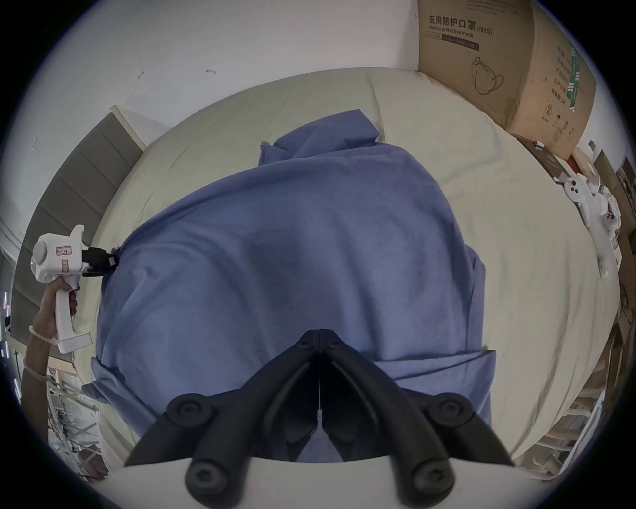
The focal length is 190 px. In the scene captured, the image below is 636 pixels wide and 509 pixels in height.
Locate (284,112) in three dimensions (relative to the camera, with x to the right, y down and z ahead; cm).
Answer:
(-7.6, -31.9, 33.8)

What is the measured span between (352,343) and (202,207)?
250 millimetres

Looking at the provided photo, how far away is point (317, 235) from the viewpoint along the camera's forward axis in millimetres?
182

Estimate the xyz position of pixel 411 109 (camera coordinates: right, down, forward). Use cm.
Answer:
(19.5, -30.2, 28.1)

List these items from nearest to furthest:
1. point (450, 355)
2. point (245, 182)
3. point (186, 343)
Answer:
point (450, 355)
point (186, 343)
point (245, 182)

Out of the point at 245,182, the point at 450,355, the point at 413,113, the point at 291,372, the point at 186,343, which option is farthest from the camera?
the point at 413,113

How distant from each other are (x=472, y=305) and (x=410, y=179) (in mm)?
147

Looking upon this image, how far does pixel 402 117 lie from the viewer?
265 mm

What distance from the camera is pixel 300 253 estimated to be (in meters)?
0.179

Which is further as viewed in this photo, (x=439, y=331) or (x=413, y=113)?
(x=413, y=113)

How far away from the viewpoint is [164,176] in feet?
1.099

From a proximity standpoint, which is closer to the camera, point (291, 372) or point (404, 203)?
point (291, 372)

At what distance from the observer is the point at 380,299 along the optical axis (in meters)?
0.150

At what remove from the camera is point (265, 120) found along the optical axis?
33.3 centimetres

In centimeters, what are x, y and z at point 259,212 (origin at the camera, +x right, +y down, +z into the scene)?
(-6.6, -4.9, 20.4)

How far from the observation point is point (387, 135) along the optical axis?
242 millimetres

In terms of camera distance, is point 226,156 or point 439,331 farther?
point 226,156

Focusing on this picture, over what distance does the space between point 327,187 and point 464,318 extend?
19.2 cm

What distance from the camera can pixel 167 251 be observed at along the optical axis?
0.207 m

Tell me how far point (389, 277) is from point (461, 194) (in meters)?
0.148

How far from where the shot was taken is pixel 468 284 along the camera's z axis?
0.138m

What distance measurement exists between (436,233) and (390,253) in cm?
5.8

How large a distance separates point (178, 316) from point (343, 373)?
0.206m
